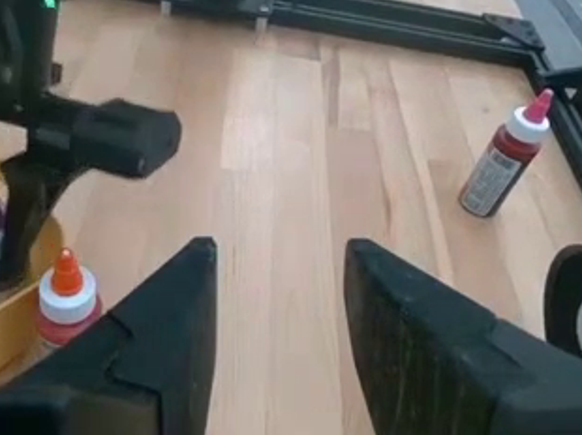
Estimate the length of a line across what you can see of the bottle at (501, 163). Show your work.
True size ≈ 11.7 cm
Edges: (470, 212), (551, 90)
Apparent size = √((551 - 470)² + (212 - 90)²) = 146 px
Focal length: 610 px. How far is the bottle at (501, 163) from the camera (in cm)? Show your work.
Depth = focal length · true size / apparent size = 610 · 11.7 / 146 = 48.9 cm
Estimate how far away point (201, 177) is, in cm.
50.1
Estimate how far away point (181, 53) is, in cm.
62.7
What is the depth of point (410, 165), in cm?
55.0
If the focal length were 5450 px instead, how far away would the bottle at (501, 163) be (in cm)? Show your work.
Depth = focal length · true size / apparent size = 5450 · 11.7 / 146 = 436.7 cm
